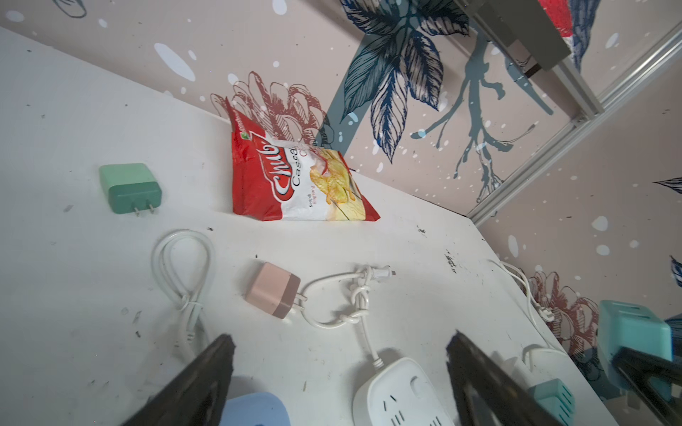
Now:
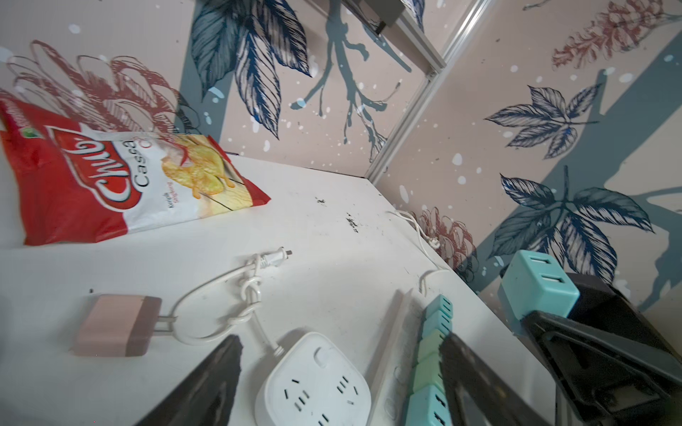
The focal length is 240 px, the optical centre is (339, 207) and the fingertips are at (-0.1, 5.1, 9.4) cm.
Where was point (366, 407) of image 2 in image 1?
out of view
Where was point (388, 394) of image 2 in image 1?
out of view
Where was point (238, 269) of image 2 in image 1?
[349, 274]
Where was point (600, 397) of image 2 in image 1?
out of view
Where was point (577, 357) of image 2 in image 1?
out of view
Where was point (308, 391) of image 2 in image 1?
[404, 413]
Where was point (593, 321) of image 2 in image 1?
out of view
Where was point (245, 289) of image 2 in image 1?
[356, 294]
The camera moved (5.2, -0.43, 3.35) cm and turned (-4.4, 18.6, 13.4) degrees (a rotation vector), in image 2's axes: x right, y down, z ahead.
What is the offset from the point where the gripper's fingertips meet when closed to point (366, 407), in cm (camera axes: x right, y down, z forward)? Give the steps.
In image 1: out of view, so can't triangulate
Depth by eye: about 24.5 cm
Right of the camera: about 2.7 cm
Down from the camera: about 19.1 cm
From the fingertips = (right, down, depth) - fingertips = (2.7, 19.1, 24.5) - (-0.1, 5.1, 9.4) = (2.8, 14.0, 15.1) cm
Between the fingers? no
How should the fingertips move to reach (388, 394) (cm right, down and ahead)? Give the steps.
In image 1: out of view, so can't triangulate
Depth by eye: about 26.8 cm
Right of the camera: about 5.5 cm
Down from the camera: about 19.6 cm
From the fingertips = (right, down, depth) - fingertips = (5.5, 19.6, 26.8) - (-0.1, 5.1, 9.4) = (5.6, 14.5, 17.4) cm
Between the fingers? no
